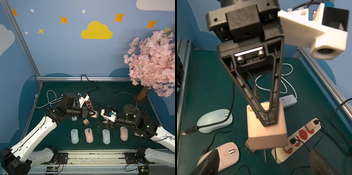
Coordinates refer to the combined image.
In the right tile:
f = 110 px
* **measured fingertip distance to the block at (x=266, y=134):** 22 mm.
